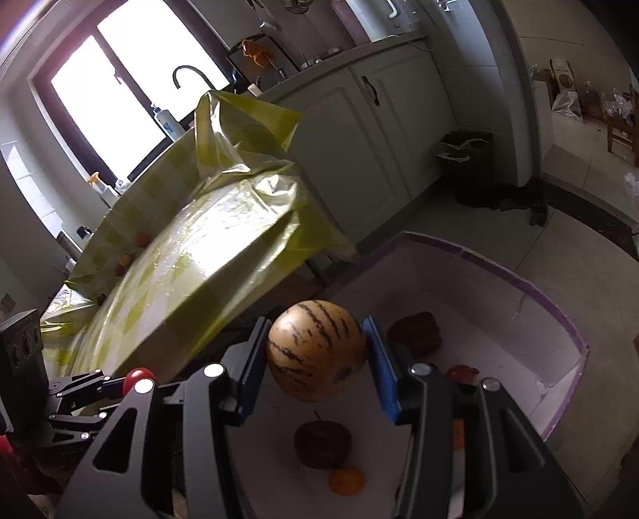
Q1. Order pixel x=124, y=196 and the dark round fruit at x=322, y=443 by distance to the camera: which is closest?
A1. dark round fruit at x=322, y=443

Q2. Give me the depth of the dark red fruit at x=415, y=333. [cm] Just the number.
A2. 25.4

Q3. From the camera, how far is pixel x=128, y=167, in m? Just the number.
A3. 1.054

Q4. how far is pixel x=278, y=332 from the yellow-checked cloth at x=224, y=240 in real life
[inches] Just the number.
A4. 5.6

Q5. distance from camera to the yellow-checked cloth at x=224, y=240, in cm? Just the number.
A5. 21.4

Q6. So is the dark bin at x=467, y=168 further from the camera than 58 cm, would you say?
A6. yes

